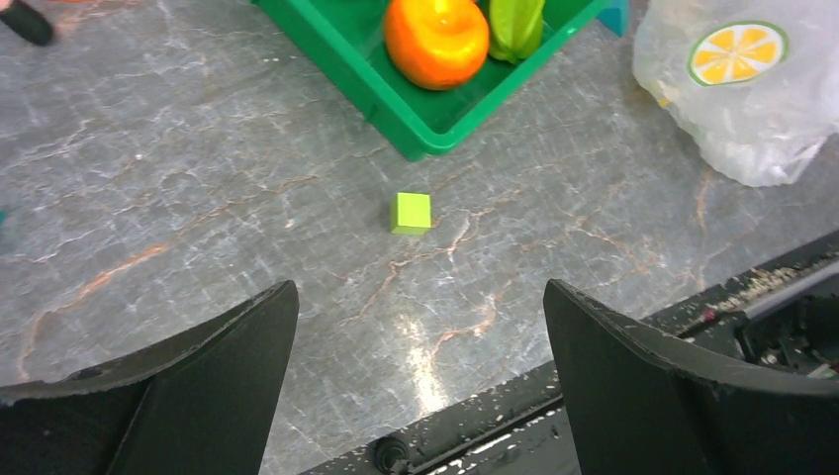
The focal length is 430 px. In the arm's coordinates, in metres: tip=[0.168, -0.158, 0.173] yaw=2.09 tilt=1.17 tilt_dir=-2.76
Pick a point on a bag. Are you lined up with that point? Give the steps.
Bag: at (735, 63)
Going straight down, the gripper lands at: (351, 325)
Offset right in the picture ~ 0.281 m
Offset up in the picture ~ 0.201 m
Picture right, in the arm's axes = (cos(yaw), sin(yaw)) = (cos(2.09), sin(2.09)) = (-0.496, 0.868)
Picture up, in the arm's axes = (-sin(yaw), cos(yaw)) = (-0.868, -0.496)
Move = offset right * picture right + offset up * picture up = 0.281 * (-0.496, 0.868) + 0.201 * (-0.868, -0.496) = (-0.314, 0.144) m
Target = tip + move = (0.168, -0.158) + (-0.314, 0.144) = (-0.146, -0.014) m
Distance to move = sqrt((-0.314)**2 + 0.144**2) = 0.345 m
Lined up (within 0.02 m)? 0.345 >= 0.02, so no
